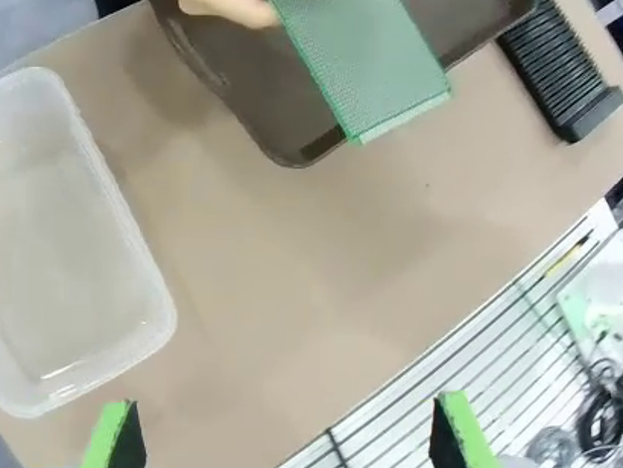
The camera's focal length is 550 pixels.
Prompt: At what distance from the camera does the spot at pixel (81,198) appear (centimetres)? No need to be exact. Tell me briefly.
Response: Depth: 60 centimetres.

Prompt: At what distance from the camera does the spot at pixel (578,20) appear (centimetres)? No need to be exact. Tell me briefly.
Response: Depth: 90 centimetres.

Prompt: At what distance from the camera does the spot at pixel (499,427) appear (centimetres)? No need to be exact. Tell me briefly.
Response: Depth: 89 centimetres.

